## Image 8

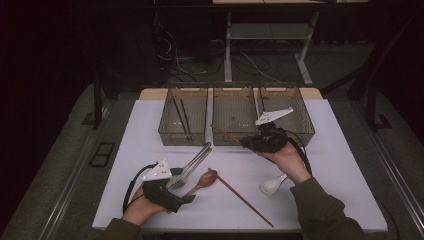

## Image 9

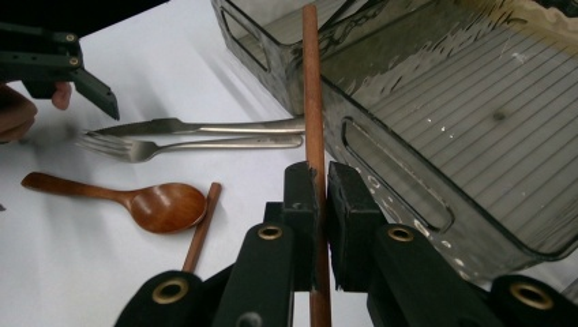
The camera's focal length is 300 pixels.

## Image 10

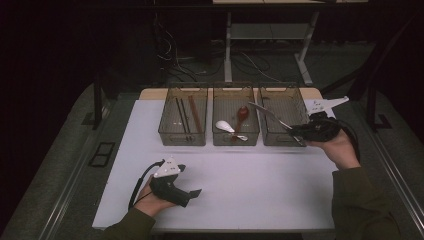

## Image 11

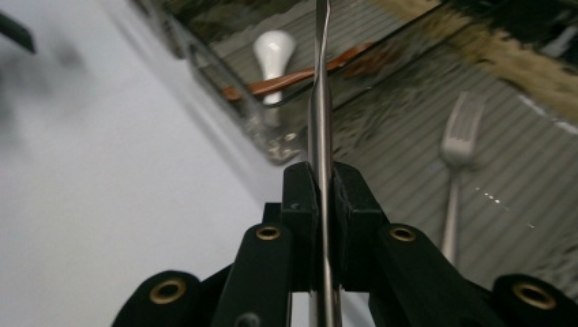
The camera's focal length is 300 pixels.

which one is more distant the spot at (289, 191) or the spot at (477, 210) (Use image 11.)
the spot at (477, 210)
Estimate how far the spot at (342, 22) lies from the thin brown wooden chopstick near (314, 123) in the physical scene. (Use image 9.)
13.8 centimetres
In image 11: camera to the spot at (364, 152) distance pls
25.3 centimetres
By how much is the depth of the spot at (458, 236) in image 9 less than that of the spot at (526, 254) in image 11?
5.9 centimetres
